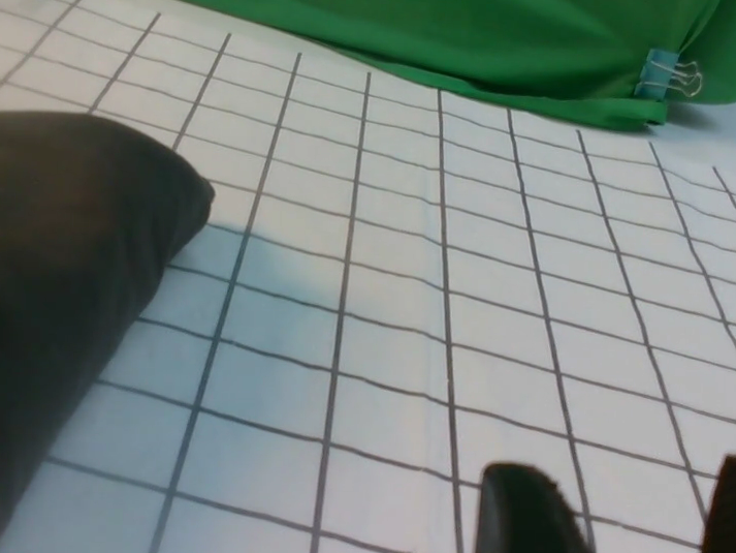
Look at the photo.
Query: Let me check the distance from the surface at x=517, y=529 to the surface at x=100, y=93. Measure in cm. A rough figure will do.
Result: around 46 cm
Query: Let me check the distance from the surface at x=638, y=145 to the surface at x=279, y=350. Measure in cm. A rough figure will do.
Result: around 38 cm
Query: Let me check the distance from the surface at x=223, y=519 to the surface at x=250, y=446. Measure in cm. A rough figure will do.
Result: around 4 cm
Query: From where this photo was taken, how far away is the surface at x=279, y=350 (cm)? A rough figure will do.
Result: around 38 cm
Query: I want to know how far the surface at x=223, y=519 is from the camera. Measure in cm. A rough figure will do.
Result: around 30 cm
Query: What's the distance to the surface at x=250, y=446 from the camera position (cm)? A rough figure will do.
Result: around 33 cm
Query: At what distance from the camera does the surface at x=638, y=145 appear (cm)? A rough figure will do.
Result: around 66 cm
